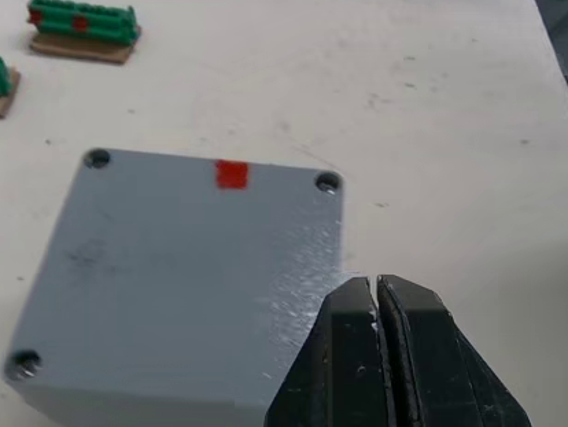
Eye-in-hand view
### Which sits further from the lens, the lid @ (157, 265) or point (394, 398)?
lid @ (157, 265)

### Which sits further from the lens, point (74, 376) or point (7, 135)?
point (7, 135)

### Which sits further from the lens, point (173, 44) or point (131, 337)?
point (173, 44)

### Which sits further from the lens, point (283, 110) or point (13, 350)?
point (283, 110)

